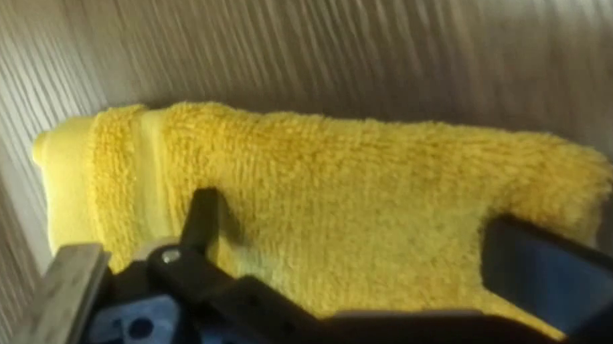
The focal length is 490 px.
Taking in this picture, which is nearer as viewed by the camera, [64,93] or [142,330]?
[142,330]

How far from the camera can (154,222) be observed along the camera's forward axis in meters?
0.158

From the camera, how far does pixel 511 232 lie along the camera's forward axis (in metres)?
0.130

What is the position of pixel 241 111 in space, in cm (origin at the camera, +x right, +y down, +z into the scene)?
(-2.0, -1.9, 15.1)

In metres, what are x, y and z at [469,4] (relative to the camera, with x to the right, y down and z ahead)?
(0.046, -0.048, 0.141)

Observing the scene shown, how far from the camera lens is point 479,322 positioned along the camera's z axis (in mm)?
97

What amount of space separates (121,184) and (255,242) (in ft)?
0.157

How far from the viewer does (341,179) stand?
0.466 feet

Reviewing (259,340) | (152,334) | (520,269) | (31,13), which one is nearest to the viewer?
(259,340)

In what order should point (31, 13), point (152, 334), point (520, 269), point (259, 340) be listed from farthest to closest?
point (31, 13)
point (520, 269)
point (152, 334)
point (259, 340)

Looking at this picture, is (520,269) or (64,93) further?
(64,93)

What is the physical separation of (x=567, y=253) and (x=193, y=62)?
0.120 m

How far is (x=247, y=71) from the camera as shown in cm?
15.8

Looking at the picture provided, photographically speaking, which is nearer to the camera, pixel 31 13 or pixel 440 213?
pixel 440 213

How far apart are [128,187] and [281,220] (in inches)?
2.03

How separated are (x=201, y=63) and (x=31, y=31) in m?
0.070

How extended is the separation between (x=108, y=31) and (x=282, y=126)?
7.5cm

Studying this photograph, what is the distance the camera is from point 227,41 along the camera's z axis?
0.157 m

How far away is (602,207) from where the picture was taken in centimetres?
13.4

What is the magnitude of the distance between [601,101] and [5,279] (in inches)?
8.99

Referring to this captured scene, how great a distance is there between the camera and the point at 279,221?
0.489 feet

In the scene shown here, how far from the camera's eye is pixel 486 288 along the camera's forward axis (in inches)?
5.52

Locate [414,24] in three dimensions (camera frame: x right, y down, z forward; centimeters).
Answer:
(3.1, -4.3, 14.5)
